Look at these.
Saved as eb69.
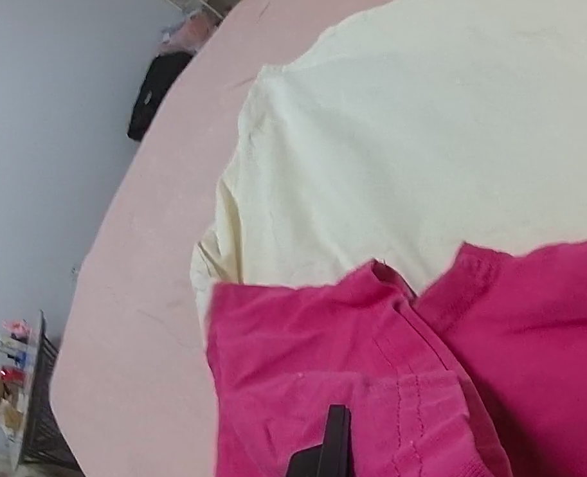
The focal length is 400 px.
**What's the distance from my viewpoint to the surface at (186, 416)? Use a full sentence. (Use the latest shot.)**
The camera's distance to the surface at (186, 416) comes out to 29.2 cm.

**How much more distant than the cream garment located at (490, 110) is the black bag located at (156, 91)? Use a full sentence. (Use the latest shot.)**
The front-to-back separation from the cream garment located at (490, 110) back to the black bag located at (156, 91) is 166.5 cm.

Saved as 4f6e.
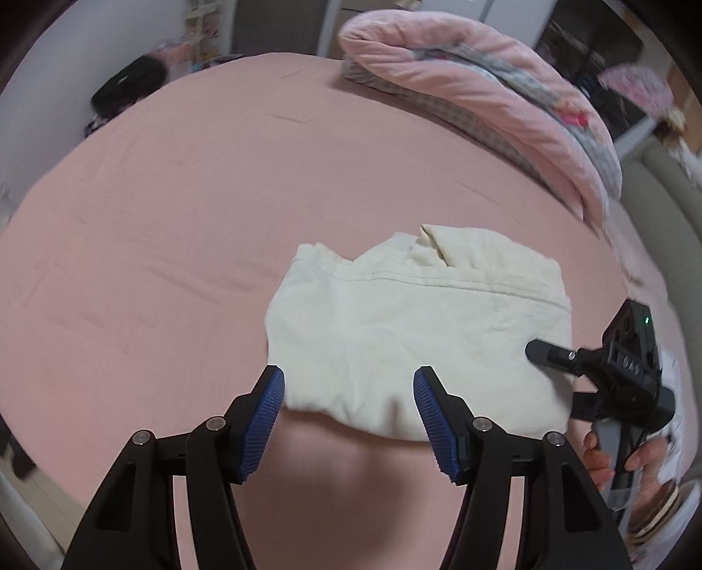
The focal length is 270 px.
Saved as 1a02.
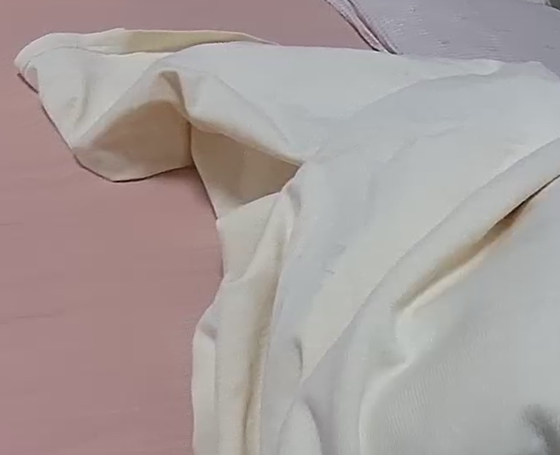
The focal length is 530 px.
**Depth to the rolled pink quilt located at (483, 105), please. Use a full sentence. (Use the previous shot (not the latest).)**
From where the picture was taken, the rolled pink quilt located at (483, 105) is about 46.3 cm away.

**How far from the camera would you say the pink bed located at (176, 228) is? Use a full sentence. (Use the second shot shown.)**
The camera is separated from the pink bed located at (176, 228) by 24.6 cm.

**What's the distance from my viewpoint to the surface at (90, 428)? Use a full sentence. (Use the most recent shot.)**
The camera's distance to the surface at (90, 428) comes out to 19.5 cm.

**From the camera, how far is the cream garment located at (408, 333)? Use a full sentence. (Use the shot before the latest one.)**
The cream garment located at (408, 333) appears at a camera distance of 18.8 cm.

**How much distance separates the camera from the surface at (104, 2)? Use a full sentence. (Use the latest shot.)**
The surface at (104, 2) is at a depth of 41.2 cm.

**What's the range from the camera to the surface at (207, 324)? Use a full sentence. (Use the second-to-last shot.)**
The range from the camera to the surface at (207, 324) is 20.6 cm.

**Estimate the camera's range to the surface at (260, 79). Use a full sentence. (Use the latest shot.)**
The camera sees the surface at (260, 79) at a depth of 26.2 cm.

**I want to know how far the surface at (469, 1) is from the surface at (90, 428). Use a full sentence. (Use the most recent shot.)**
Between the surface at (469, 1) and the surface at (90, 428), the distance is 60.7 cm.

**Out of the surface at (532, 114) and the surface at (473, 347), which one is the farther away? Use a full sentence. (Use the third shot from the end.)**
Of the surface at (532, 114) and the surface at (473, 347), the one sitting further away is the surface at (532, 114).

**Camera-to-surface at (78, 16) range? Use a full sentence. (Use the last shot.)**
The surface at (78, 16) has a depth from the camera of 38.7 cm.

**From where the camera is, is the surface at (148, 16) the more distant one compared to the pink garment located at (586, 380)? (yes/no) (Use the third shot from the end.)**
Yes.

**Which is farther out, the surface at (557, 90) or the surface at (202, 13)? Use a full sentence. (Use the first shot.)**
Looking at the surface at (557, 90) and the surface at (202, 13), the one further back is the surface at (202, 13).

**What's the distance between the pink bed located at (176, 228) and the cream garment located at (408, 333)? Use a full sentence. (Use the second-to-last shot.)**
As the crow flies, the pink bed located at (176, 228) to the cream garment located at (408, 333) is 25.9 cm.

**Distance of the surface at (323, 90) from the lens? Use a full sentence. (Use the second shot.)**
Relative to the camera, the surface at (323, 90) sits at a depth of 53.8 cm.

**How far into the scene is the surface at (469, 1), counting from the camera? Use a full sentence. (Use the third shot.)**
From the look of it, the surface at (469, 1) is 57.7 cm from the camera.

